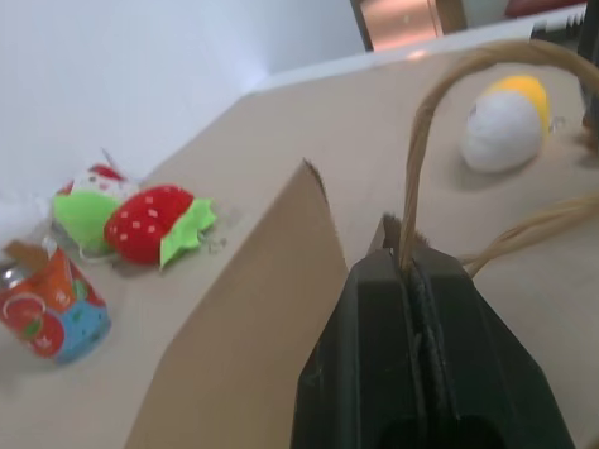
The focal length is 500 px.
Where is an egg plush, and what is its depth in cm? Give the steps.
Pixel: (508, 120)
Edges: (505, 79), (505, 170)
Apparent span = 170 - 79 = 91 px
Actual span: about 7.1 cm
Depth = focal length * actual span / apparent span = 500 * 7.1 / 91 = 39.0 cm
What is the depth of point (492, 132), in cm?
36.4
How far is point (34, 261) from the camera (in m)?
0.343
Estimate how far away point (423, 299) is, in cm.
7.1
